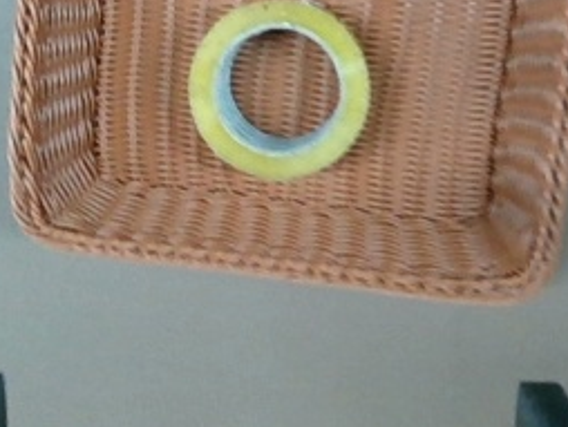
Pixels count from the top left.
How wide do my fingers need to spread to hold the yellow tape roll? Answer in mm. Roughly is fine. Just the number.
114

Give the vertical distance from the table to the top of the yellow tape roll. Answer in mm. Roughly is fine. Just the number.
42

